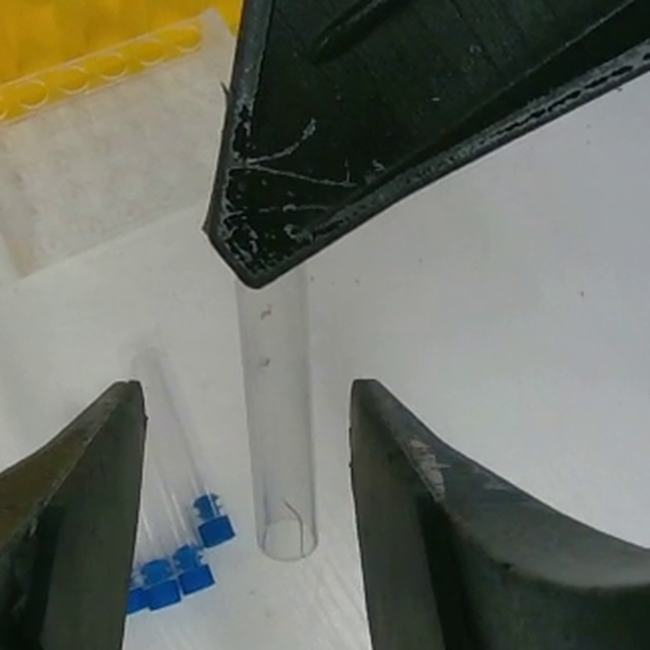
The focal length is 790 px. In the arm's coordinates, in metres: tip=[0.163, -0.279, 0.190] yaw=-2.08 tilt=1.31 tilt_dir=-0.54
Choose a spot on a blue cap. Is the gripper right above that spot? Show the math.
Blue cap: pixel (215, 528)
Where the gripper would land: (196, 528)
Gap right in the image ≈ 0.007 m
Gap up in the image ≈ -0.001 m
Image right, in the arm's axes = (cos(yaw), sin(yaw)) = (cos(-2.08), sin(-2.08)) = (-0.487, -0.873)
Image up, in the arm's axes = (-sin(yaw), cos(yaw)) = (0.873, -0.487)
Move = gap right × image right + gap up × image up = 0.007 × (-0.487, -0.873) + (-0.001) × (0.873, -0.487) = (-0.004, -0.006) m
Target = tip + move = (0.163, -0.279) + (-0.004, -0.006) = (0.159, -0.285) m
Distance to move = √((-0.004)² + (-0.006)²) = 0.007 m
Lined up (within 0.02 m)? 0.007 < 0.02, so yes
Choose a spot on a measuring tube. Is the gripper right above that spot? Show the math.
Measuring tube: pixel (273, 313)
Where the gripper would land: (196, 528)
Gap right in the image ≈ 0.032 m
Gap up in the image ≈ 0.094 m
Image right, in the arm's axes = (cos(yaw), sin(yaw)) = (cos(-2.08), sin(-2.08)) = (-0.487, -0.873)
Image up, in the arm's axes = (-sin(yaw), cos(yaw)) = (0.873, -0.487)
Move = gap right × image right + gap up × image up = 0.032 × (-0.487, -0.873) + 0.094 × (0.873, -0.487) = (0.066, -0.074) m
Target = tip + move = (0.163, -0.279) + (0.066, -0.074) = (0.229, -0.353) m
Distance to move = √(0.066² + (-0.074)²) = 0.099 m
Lined up (within 0.02 m)? 0.099 ≥ 0.02, so no
